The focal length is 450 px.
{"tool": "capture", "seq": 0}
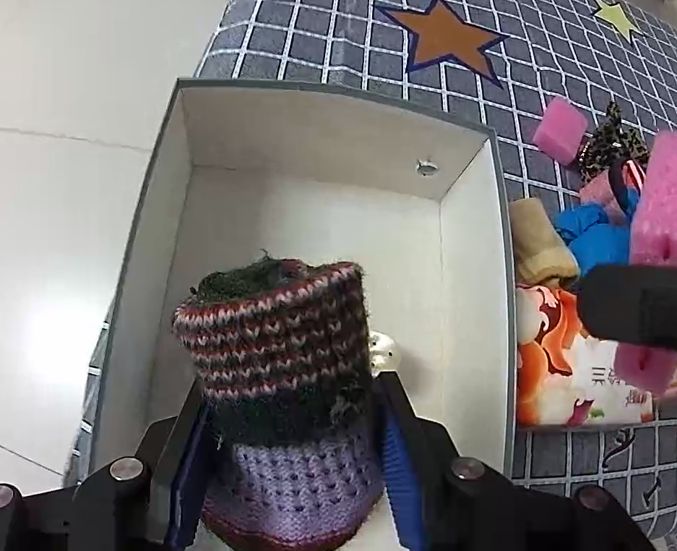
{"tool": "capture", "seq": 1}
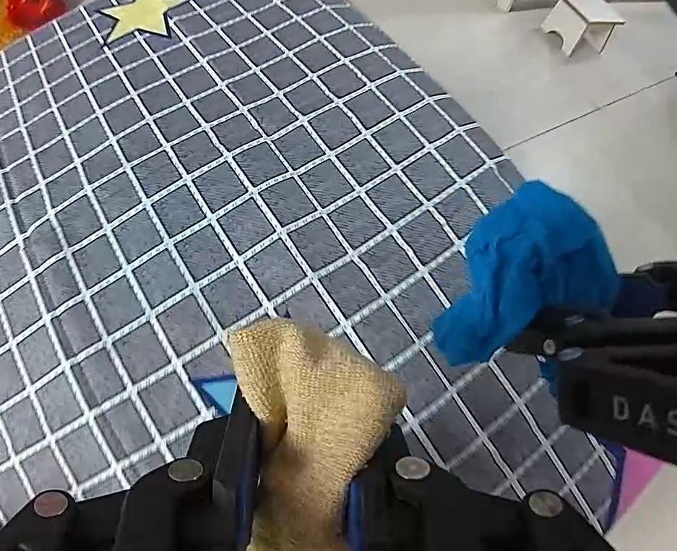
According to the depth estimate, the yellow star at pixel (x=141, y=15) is 16.5 inches from the camera.
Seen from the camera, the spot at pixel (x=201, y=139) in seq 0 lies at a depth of 11.4 inches.
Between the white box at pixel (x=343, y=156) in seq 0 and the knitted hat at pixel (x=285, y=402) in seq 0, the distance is 9.7 inches.
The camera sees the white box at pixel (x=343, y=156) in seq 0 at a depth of 12.1 inches.
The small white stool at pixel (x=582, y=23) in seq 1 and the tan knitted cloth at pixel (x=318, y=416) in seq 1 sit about 68.0 inches from each other.
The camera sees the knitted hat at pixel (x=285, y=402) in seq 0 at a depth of 3.4 inches.
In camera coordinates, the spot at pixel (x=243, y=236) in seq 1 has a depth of 13.2 inches.
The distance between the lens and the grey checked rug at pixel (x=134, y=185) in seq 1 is 13.4 inches.
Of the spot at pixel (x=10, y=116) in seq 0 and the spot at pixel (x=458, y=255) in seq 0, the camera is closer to the spot at pixel (x=458, y=255) in seq 0.
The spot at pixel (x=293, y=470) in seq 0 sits 3.5 inches from the camera.
